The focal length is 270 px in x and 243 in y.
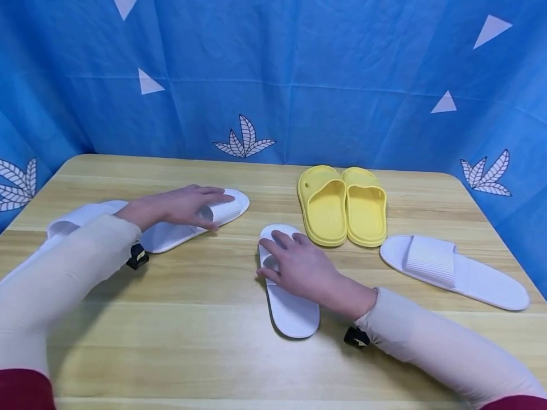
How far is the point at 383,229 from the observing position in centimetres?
55.1

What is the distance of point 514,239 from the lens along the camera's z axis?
564 millimetres

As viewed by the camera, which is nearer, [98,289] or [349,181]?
[98,289]

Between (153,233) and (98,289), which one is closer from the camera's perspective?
(98,289)

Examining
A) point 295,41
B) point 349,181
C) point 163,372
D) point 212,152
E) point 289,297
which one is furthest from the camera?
point 212,152

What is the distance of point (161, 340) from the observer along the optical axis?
388 millimetres

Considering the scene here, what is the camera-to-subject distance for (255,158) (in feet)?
2.288

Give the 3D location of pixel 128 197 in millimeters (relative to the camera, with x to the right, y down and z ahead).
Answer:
(-318, -18, 590)

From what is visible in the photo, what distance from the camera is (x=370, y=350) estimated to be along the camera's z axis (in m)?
0.398

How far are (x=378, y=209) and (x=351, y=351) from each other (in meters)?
0.311

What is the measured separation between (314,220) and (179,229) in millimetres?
270

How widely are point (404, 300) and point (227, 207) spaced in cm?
34.8

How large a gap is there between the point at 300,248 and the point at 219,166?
0.370 meters

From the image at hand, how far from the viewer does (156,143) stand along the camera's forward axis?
2.180ft

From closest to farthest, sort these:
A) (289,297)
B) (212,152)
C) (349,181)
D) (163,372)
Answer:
1. (163,372)
2. (289,297)
3. (349,181)
4. (212,152)

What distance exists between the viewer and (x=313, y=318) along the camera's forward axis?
418 mm

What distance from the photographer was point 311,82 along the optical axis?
545mm

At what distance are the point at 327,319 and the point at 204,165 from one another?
48.7 centimetres

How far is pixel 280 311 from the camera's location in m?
0.419

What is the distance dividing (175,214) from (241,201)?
153mm

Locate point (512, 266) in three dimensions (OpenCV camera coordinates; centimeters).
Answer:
(46.4, 13.2, 51.8)

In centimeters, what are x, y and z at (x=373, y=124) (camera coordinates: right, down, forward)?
(23.1, -20.6, 61.9)

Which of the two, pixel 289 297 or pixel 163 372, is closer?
pixel 163 372
